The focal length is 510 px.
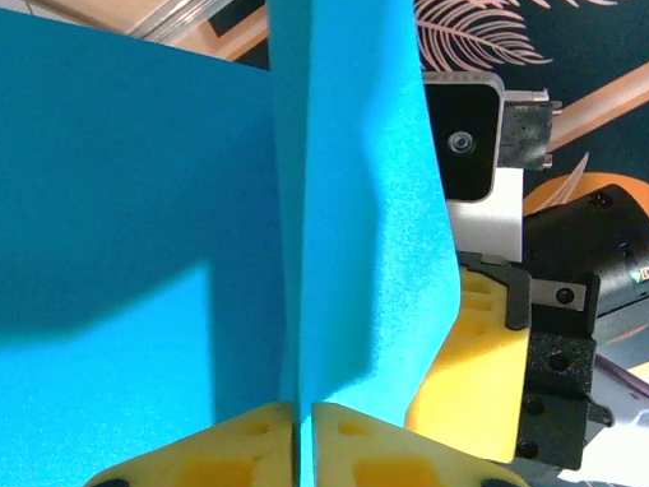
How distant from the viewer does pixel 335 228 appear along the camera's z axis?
100 mm

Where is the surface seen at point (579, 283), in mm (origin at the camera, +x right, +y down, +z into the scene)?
(91, 14, 186)

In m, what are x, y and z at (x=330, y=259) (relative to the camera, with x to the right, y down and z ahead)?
(0.001, 0.003, 0.101)

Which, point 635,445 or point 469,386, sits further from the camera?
point 635,445

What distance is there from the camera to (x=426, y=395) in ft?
0.378

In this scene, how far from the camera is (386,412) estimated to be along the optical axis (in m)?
0.115

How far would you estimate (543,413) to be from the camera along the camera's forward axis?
173 millimetres

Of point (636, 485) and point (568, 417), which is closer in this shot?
point (568, 417)

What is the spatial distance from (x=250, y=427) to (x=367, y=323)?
3.8 centimetres

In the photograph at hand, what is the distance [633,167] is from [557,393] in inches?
23.19

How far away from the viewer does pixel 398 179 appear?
10.3 cm

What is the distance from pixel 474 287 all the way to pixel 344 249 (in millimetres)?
69

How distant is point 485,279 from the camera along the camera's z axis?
158 mm

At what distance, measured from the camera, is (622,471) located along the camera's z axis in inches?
11.73

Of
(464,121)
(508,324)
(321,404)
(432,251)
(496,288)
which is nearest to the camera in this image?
(321,404)

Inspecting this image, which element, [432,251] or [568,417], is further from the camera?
[568,417]

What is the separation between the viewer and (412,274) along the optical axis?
11.0 centimetres

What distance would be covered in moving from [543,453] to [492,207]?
8.7 cm

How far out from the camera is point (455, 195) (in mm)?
183

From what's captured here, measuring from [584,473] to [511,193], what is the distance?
0.196 m

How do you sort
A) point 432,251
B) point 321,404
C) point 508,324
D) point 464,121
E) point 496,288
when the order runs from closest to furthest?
point 321,404 → point 432,251 → point 508,324 → point 496,288 → point 464,121

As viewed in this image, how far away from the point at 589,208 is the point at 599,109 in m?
0.490

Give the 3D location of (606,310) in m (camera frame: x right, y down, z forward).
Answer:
(0.131, 0.031, 0.242)
